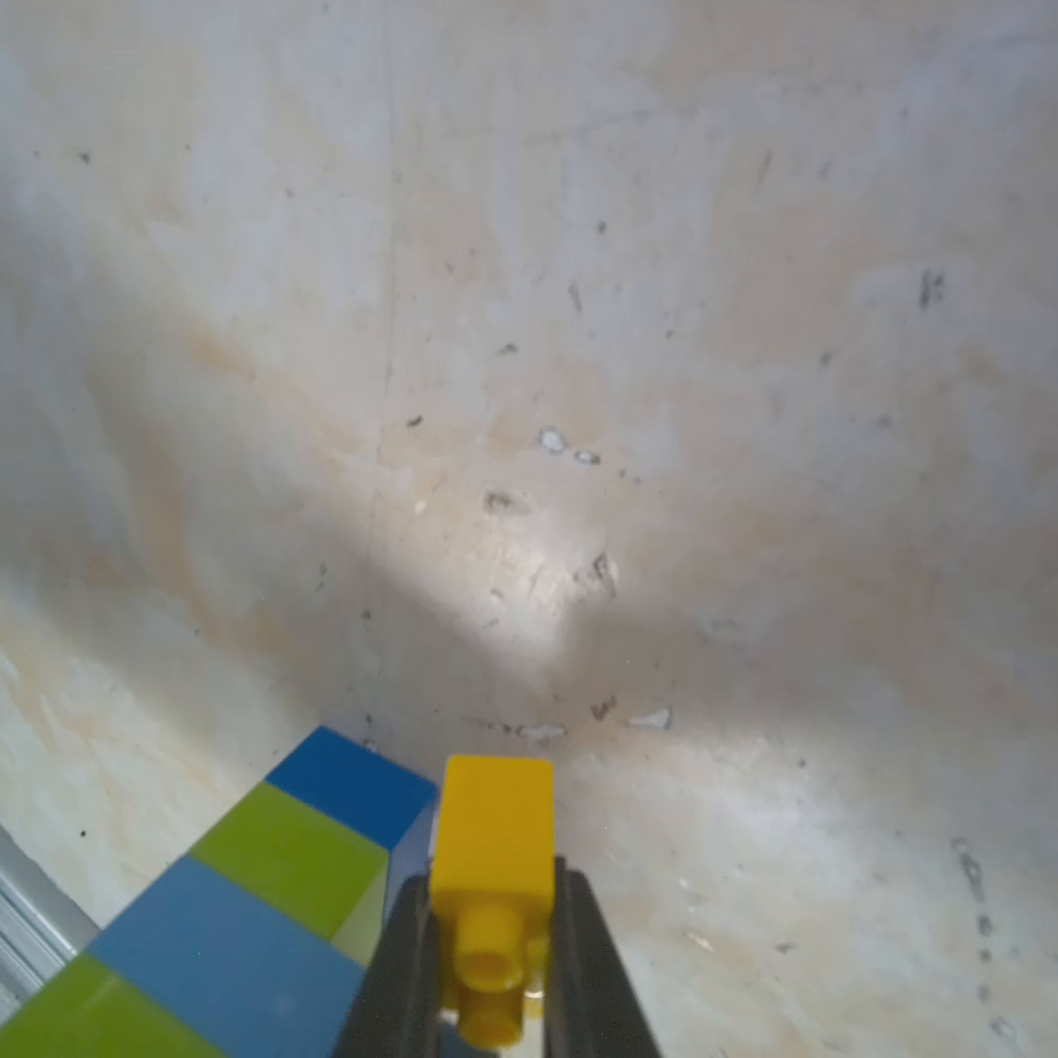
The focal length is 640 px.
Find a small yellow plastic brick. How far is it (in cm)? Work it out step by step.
Pixel: (495, 826)
Edges: (431, 900), (552, 905)
Size in the image = sqrt((552 - 431)**2 + (905 - 900)**2) = 121 px
True size ~ 1.4 cm
Depth = focal length * true size / size in the image = 640 * 1.4 / 121 = 7.4 cm
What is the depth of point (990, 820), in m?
0.09
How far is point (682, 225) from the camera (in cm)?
8.7
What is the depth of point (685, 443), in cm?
9.6
